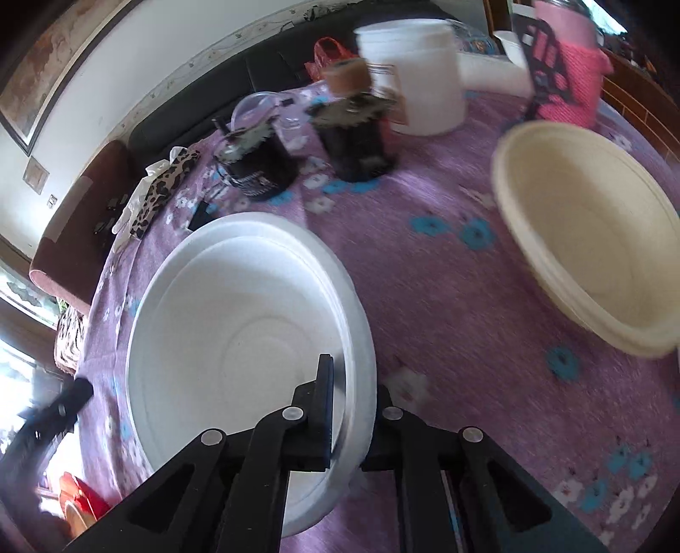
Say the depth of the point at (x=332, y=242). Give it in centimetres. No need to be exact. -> Roughly 17 centimetres.
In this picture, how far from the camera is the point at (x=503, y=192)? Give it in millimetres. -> That's 90 millimetres.
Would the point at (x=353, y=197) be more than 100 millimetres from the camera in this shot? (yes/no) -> yes
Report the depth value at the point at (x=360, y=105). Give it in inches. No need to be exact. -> That's 6 inches.
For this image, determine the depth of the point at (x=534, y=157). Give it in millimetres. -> Estimated at 102 millimetres.
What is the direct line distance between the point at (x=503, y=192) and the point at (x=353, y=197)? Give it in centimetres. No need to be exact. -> Roughly 12 centimetres in a straight line.
